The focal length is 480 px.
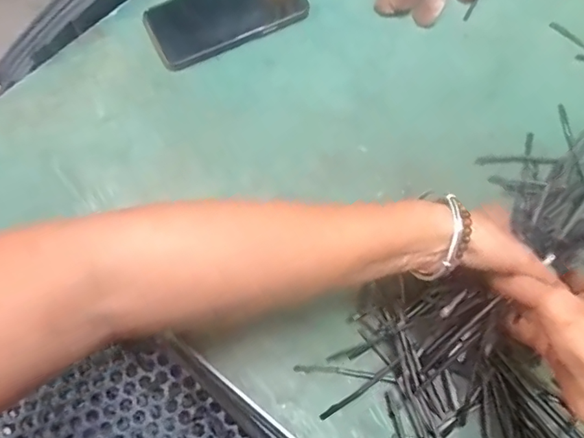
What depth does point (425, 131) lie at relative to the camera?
47.2 centimetres

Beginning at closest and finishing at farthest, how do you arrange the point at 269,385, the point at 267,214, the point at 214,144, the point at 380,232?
the point at 267,214, the point at 380,232, the point at 269,385, the point at 214,144

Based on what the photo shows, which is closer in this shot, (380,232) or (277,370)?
(380,232)

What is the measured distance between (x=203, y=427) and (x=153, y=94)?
1.013 feet

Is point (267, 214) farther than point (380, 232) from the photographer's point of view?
No

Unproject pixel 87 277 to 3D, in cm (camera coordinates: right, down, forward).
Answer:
(-8.9, 2.5, 20.9)

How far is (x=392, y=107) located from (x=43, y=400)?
383 millimetres

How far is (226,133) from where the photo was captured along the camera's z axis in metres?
0.460

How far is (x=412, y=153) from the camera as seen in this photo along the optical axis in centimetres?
46.6

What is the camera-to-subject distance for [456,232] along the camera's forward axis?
1.047 feet

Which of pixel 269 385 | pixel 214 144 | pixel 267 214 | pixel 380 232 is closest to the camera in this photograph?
pixel 267 214

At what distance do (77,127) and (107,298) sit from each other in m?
0.300

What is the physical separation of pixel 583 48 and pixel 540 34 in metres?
0.048

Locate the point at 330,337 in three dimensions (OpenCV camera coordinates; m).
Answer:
(0.033, 0.101, 0.414)

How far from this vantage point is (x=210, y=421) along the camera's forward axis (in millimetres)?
318

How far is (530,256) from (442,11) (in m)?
0.307

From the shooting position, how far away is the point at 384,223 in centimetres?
29.8

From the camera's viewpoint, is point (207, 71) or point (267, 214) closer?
point (267, 214)

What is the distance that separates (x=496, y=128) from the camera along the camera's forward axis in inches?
18.82

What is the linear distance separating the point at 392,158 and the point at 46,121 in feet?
1.117

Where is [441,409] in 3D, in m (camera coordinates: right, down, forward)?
(0.122, 0.155, 0.398)

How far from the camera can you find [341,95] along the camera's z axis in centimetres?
47.3

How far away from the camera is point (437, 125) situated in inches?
18.70
